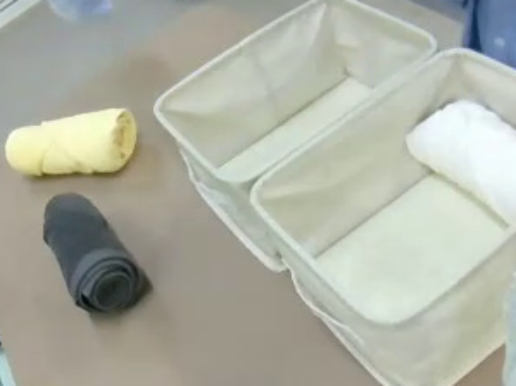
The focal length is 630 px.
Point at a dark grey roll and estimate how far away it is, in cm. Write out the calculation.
Location: (104, 280)
Opposite edges: (62, 272), (116, 235)
Size in pixels = √((116 − 62)² + (272 − 235)²) = 65 px
Actual size ≈ 7.7 cm
Distance = focal length × actual size ÷ size in pixels = 630 × 7.7 ÷ 65 = 74.6 cm
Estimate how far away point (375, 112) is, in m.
0.599
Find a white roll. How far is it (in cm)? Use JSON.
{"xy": [465, 142], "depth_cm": 59.5}
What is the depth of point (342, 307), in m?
0.497
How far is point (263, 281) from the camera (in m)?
0.690
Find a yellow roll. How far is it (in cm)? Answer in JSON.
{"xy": [85, 143], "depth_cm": 87.9}
